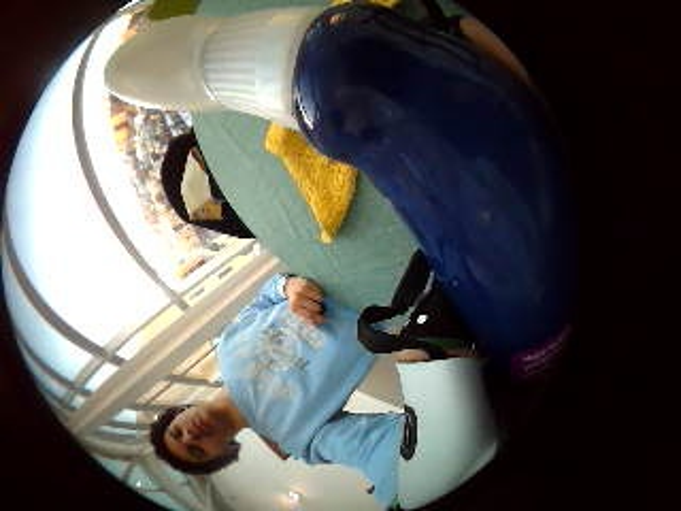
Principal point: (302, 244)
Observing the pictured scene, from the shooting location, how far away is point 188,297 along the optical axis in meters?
1.598

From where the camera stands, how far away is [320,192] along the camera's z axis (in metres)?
0.217

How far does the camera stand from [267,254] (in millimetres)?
1886

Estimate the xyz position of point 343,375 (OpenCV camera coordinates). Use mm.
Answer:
(102, 323, 328)

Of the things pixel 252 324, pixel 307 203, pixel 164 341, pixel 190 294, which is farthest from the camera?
pixel 190 294

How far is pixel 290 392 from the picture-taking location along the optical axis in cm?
31.4

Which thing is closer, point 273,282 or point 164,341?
point 273,282

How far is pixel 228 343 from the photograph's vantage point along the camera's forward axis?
44.0 centimetres

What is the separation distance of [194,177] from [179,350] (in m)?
1.419

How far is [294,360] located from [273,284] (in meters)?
0.248

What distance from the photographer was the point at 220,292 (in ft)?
4.917

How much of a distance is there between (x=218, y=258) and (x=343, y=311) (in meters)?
1.752

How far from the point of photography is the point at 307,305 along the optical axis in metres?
0.364

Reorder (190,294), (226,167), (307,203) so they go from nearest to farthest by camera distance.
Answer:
1. (307,203)
2. (226,167)
3. (190,294)

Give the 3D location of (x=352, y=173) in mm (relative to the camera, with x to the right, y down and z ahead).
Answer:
(59, -83, 180)

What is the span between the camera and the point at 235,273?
1.616m

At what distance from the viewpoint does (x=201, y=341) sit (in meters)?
1.205

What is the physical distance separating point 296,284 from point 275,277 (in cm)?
16.6

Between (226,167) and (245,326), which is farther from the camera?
(245,326)

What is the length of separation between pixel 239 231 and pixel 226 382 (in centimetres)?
62.3

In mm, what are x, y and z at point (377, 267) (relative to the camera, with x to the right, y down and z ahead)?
(120, 37, 248)

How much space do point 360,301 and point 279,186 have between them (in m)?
0.285

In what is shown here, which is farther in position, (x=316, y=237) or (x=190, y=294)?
(x=190, y=294)
